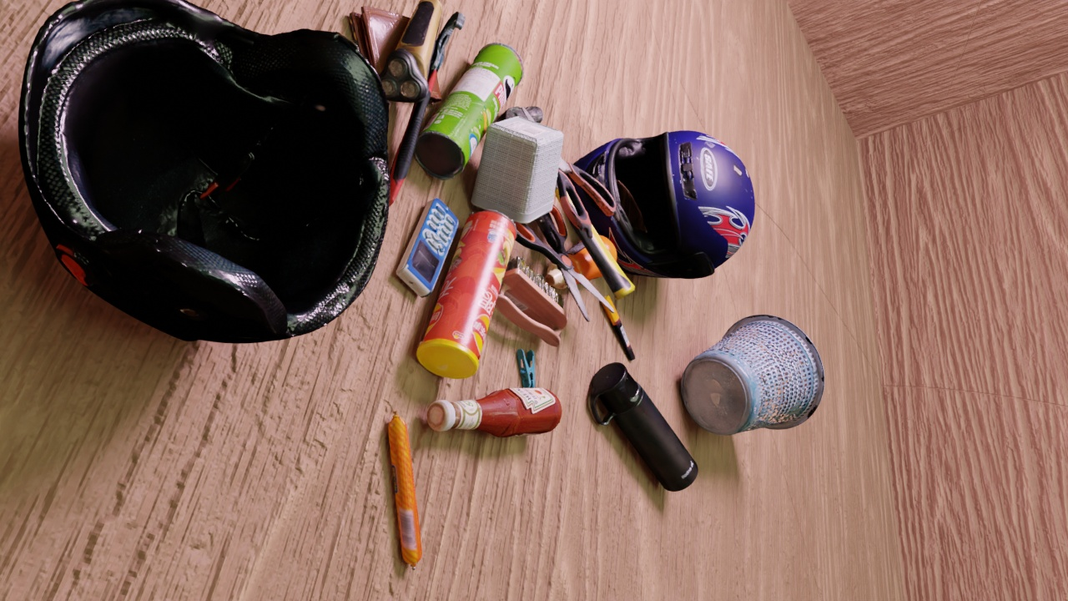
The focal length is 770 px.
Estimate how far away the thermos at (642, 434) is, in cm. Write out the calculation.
Edges: (593, 375), (688, 487)
Real size across the view ≈ 23.0 cm
Size in pixels = √((688 - 593)² + (487 - 375)²) = 147 px
Distance from the camera = focal length · real size / size in pixels = 770 · 23.0 / 147 = 120.5 cm
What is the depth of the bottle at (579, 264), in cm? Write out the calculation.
Edges: (551, 284), (616, 249)
Real size across the view ≈ 11.1 cm
Size in pixels = √((616 - 551)² + (284 - 249)²) = 74 px
Distance from the camera = focal length · real size / size in pixels = 770 · 11.1 / 74 = 115.5 cm
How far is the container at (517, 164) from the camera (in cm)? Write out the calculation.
Edges: (535, 122), (512, 220)
Real size across the view ≈ 13.3 cm
Size in pixels = √((535 - 512)² + (220 - 122)²) = 101 px
Distance from the camera = focal length · real size / size in pixels = 770 · 13.3 / 101 = 101.4 cm
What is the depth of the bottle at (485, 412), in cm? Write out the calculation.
Edges: (426, 421), (561, 406)
Real size across the view ≈ 16.4 cm
Size in pixels = √((561 - 426)² + (421 - 406)²) = 136 px
Distance from the camera = focal length · real size / size in pixels = 770 · 16.4 / 136 = 92.9 cm
